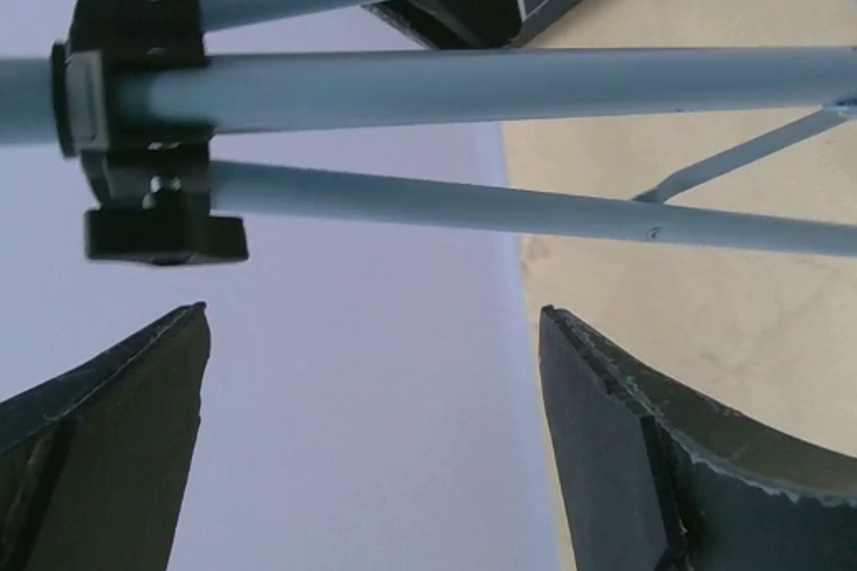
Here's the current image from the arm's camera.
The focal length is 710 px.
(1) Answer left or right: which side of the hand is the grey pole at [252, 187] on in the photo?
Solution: left
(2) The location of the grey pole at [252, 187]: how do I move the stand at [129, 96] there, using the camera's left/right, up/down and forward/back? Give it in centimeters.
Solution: right 1.5 centimeters, down 1.6 centimeters, forward 3.7 centimeters
